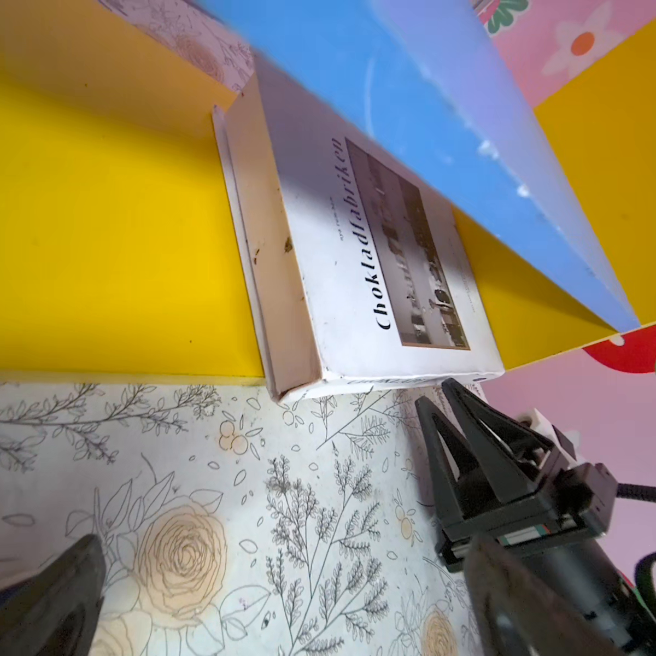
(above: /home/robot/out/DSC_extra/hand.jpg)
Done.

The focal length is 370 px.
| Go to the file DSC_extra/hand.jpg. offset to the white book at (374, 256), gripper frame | 57 mm right, then 31 mm up, then 165 mm forward |
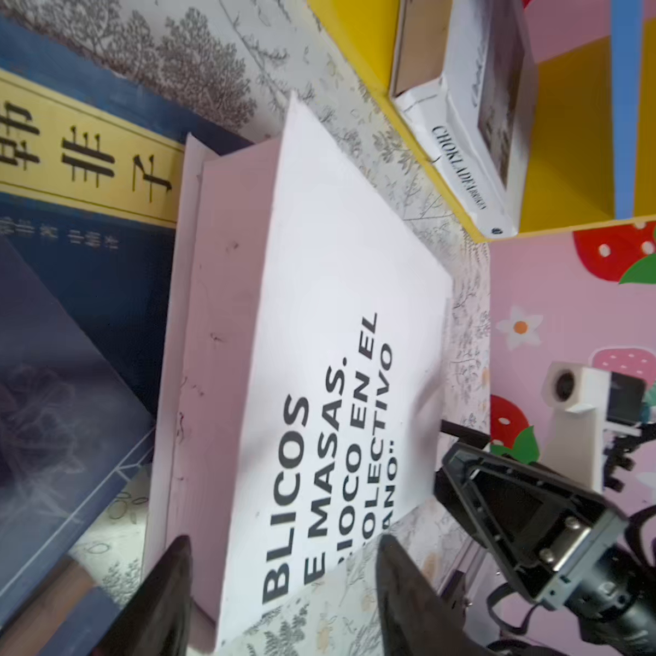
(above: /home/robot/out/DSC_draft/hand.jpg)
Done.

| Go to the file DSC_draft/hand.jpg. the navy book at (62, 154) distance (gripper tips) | 128 mm |
